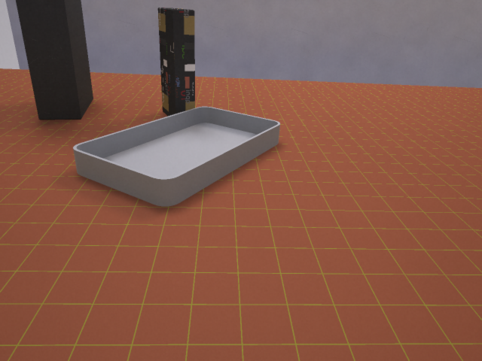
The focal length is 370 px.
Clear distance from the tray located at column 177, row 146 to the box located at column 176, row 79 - 5mm
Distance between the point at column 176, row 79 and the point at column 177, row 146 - 70mm
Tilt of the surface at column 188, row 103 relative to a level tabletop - 90°
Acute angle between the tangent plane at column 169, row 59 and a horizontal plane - 90°
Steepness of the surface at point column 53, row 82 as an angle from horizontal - 90°
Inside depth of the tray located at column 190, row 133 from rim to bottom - 14mm
